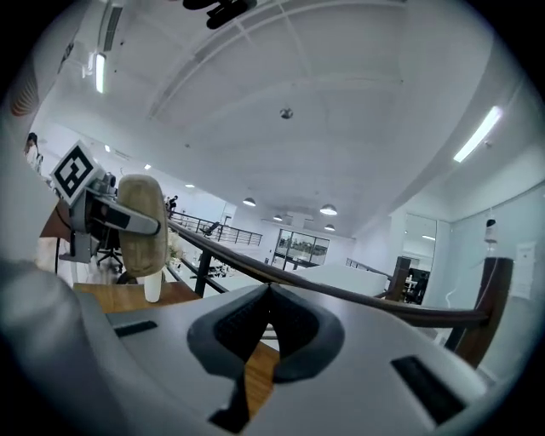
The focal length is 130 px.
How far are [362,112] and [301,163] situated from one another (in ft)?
7.06

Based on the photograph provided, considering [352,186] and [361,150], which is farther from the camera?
[352,186]

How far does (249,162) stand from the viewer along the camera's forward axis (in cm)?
417.2

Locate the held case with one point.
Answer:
(143, 192)

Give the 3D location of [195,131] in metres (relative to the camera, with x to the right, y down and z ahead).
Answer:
(-2.256, -2.622, 3.029)

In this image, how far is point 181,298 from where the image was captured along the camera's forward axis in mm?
508

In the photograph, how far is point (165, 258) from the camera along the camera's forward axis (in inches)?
15.21

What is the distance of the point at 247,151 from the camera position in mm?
3657

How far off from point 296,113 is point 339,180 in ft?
8.33

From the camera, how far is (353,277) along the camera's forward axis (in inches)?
59.97

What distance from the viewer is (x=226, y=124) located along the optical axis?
275.3 centimetres

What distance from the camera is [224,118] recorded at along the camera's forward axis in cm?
256.5

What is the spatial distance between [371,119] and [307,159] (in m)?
1.94

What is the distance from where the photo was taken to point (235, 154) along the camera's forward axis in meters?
3.91

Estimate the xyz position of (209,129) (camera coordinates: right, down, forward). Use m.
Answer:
(-1.751, -2.523, 2.948)

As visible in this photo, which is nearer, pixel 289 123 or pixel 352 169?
pixel 289 123

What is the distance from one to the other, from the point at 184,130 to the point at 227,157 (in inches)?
64.82
